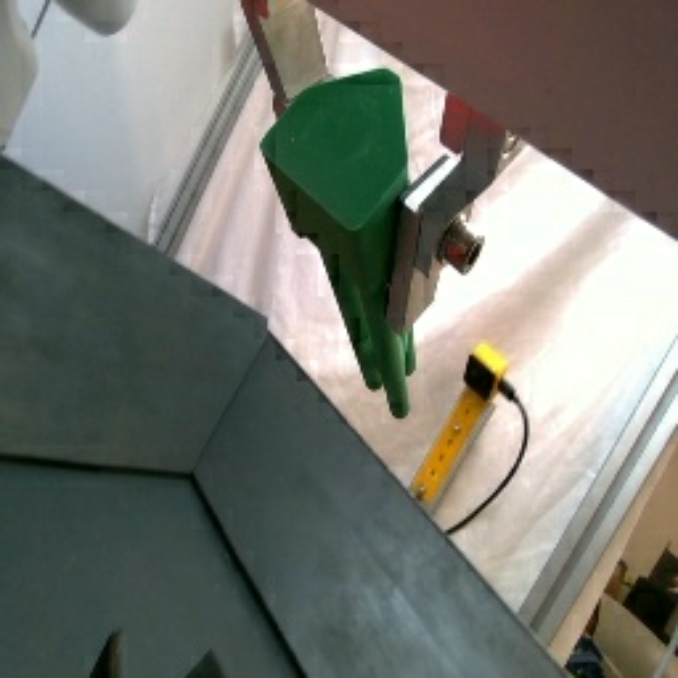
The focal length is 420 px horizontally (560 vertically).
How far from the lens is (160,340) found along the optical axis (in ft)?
1.670

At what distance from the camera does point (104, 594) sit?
0.335 metres

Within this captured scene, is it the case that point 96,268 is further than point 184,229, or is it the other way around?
point 184,229

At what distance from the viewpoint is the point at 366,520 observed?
50.1 cm

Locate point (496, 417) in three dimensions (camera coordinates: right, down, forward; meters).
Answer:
(0.236, 0.080, 0.589)

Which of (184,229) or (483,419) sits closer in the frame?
(483,419)

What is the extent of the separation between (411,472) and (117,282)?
1.445ft

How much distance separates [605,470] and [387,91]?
505mm

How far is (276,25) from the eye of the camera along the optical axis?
0.372 ft

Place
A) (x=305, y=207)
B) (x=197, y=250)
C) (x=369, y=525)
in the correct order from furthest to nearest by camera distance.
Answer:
(x=197, y=250) > (x=369, y=525) > (x=305, y=207)

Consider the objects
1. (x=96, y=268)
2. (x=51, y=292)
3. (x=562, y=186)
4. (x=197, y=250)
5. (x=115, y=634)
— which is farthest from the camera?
(x=197, y=250)

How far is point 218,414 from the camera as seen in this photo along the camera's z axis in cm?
57.9

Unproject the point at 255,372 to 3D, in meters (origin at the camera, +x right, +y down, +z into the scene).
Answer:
(-0.115, 0.035, 0.633)

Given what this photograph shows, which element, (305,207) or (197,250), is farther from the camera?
(197,250)

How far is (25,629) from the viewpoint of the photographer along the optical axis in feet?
0.912

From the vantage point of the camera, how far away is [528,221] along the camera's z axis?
62.1cm

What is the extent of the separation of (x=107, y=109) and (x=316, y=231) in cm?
94.4

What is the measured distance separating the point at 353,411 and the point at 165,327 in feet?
1.015

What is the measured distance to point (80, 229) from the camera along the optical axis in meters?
0.439

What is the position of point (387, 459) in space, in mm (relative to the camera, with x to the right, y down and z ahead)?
(88, 136, 639)

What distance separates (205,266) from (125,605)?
678mm

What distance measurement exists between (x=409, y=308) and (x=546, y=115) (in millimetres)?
65

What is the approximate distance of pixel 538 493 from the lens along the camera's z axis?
53.4 centimetres
